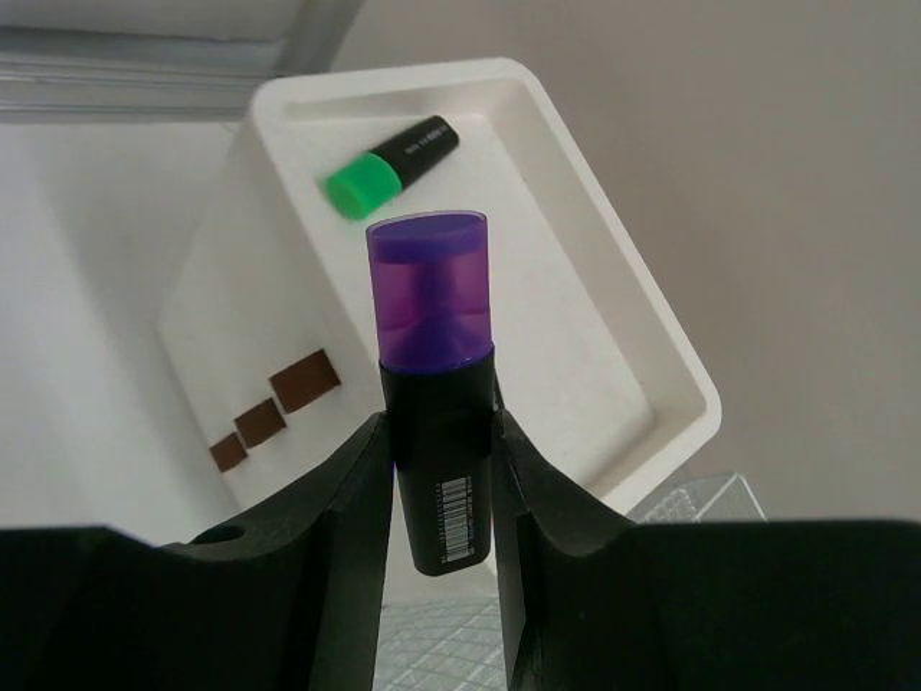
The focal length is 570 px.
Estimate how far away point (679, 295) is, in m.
0.448
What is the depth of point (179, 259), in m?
0.478
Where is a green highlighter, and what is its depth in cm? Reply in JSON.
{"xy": [360, 187], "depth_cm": 27.4}
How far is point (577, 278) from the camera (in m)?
0.374
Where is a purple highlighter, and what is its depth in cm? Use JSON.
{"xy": [429, 258], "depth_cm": 11.6}
